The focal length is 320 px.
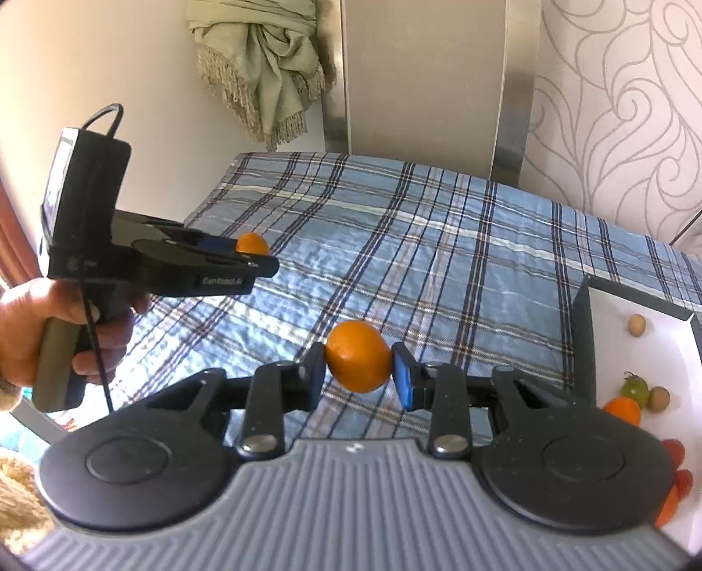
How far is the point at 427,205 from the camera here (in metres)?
0.44

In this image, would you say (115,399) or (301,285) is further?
(301,285)

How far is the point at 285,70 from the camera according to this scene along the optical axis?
49.6 cm

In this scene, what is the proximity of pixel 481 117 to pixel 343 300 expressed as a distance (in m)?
0.40

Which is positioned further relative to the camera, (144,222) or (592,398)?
(144,222)

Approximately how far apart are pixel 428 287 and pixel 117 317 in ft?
0.91

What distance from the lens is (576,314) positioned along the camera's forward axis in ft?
0.90

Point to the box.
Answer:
(582, 347)

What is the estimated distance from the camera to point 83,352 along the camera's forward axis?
13.6cm

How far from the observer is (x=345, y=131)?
611 mm

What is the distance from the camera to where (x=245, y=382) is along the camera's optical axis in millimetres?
86

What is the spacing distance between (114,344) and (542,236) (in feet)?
1.55

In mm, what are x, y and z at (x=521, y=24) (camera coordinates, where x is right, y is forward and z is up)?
(251, 340, 372)

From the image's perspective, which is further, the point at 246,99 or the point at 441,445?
the point at 246,99

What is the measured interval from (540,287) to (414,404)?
0.961 feet

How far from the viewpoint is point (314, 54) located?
48.2 cm

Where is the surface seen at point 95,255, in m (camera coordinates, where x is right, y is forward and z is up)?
(-0.129, 0.122, 0.007)

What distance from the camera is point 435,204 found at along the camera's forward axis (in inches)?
17.31
